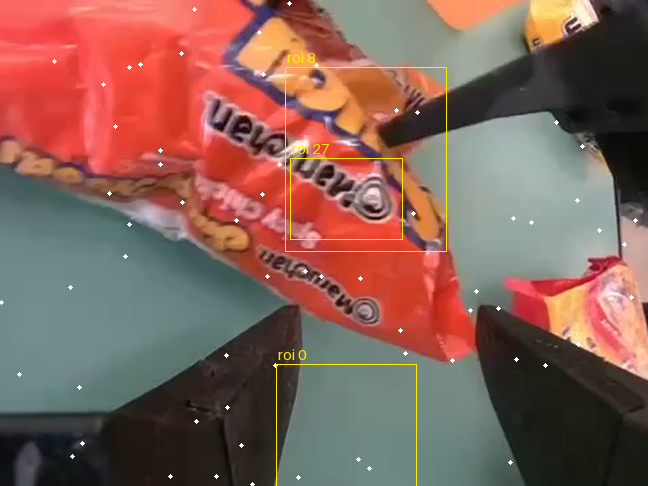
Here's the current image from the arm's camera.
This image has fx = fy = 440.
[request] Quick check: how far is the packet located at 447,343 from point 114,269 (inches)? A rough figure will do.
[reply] approximately 3 inches
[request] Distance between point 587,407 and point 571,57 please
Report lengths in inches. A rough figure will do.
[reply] approximately 3 inches
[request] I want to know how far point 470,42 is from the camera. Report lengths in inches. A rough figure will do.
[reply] approximately 10 inches
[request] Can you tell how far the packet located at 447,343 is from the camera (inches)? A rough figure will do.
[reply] approximately 4 inches
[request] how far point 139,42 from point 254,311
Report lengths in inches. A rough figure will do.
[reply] approximately 3 inches
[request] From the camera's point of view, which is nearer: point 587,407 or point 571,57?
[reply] point 587,407
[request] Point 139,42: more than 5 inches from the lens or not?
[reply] no
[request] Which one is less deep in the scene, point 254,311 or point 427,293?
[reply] point 427,293
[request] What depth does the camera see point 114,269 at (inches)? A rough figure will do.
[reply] approximately 4 inches
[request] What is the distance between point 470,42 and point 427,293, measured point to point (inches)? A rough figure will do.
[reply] approximately 8 inches
